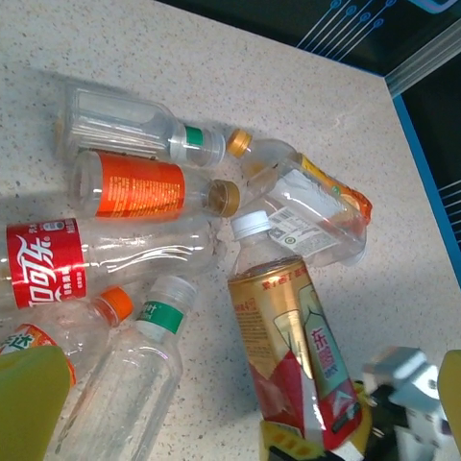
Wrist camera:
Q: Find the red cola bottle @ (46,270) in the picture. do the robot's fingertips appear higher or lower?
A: In the picture, the robot's fingertips appear lower than the red cola bottle @ (46,270).
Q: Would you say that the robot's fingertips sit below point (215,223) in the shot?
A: Yes.
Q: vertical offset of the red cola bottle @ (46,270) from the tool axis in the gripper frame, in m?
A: It's 0.066m down in the gripper's frame.
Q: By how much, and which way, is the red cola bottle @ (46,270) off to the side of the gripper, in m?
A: 0.140m to the left, more or less.
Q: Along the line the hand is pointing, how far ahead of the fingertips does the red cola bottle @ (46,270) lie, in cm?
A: About 14.2cm, forward only.
